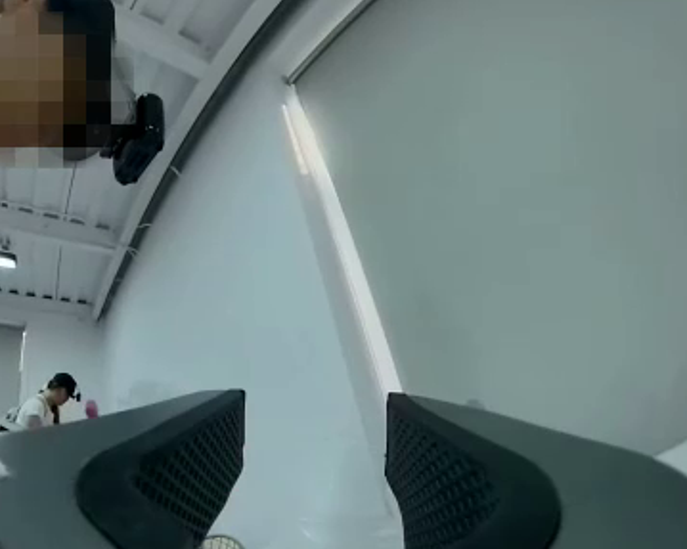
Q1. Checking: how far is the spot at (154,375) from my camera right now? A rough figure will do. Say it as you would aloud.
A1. Fifty-nine inches

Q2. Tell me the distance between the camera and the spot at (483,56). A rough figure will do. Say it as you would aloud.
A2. Twenty-seven inches

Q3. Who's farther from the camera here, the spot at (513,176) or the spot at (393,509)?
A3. The spot at (513,176)

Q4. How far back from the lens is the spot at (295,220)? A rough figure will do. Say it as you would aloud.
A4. Thirty-four inches

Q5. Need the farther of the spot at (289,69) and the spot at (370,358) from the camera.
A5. The spot at (289,69)

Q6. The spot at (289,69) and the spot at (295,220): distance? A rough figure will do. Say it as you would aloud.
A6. Forty inches

